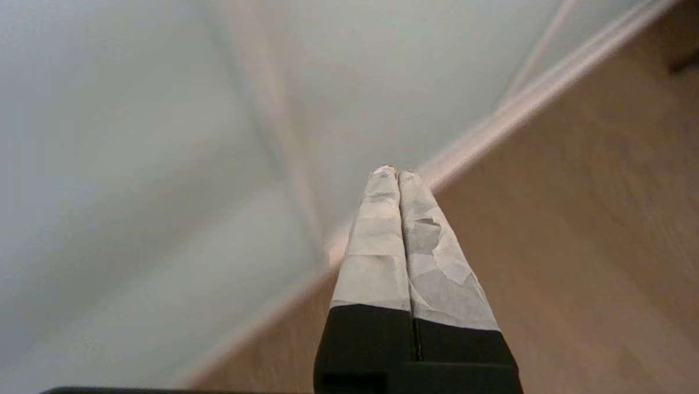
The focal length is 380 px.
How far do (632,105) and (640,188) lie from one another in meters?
0.281

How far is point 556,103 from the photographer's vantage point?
1104 millimetres

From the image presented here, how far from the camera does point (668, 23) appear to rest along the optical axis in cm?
107.5

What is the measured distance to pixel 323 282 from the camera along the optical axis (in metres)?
0.823

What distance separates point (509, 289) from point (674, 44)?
3.117ft

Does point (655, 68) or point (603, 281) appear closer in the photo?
point (603, 281)

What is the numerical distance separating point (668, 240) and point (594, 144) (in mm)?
315

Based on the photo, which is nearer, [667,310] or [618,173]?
[667,310]

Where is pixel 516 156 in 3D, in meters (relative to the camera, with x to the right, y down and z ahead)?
(0.468, -0.113, 1.038)

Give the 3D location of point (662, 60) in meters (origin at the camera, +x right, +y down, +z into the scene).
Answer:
(0.988, -0.430, 1.151)

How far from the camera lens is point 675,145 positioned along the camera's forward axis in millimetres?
1054

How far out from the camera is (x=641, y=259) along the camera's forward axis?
92.4cm

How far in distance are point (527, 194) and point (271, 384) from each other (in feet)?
2.562

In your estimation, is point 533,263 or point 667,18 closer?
point 533,263

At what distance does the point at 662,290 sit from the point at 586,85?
0.622 meters

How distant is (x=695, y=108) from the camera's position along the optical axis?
43.32 inches

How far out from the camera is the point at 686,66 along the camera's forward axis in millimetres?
1152

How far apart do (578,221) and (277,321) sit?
80.3 cm

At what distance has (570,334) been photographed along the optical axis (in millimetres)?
848

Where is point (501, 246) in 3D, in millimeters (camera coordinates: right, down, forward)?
(382, 125, 931)

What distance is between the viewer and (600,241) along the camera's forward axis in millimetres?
945
